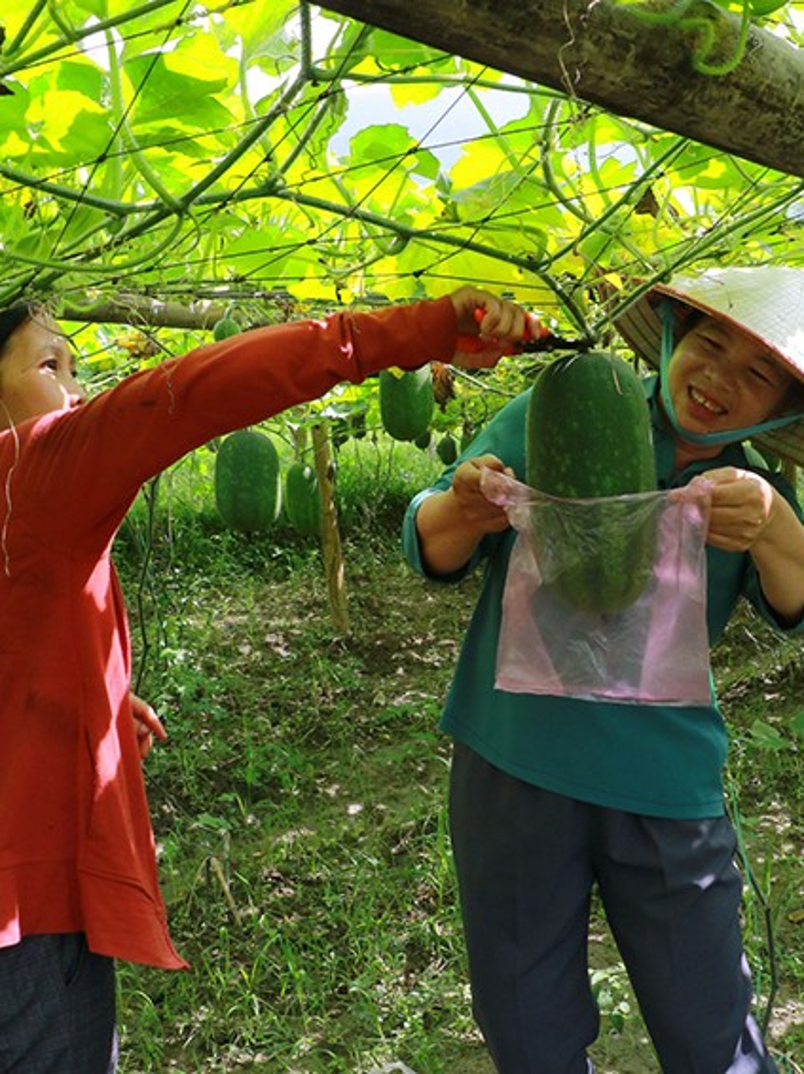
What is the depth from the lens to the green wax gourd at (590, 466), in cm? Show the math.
Opposite edges: (593, 350), (593, 614)
True size across the line of sight ≈ 32.2 cm
Size in pixels = 614 − 350 = 264 px
Focal length ≈ 1190 px
Depth = focal length × true size / size in pixels = 1190 × 32.2 / 264 = 145.1 cm
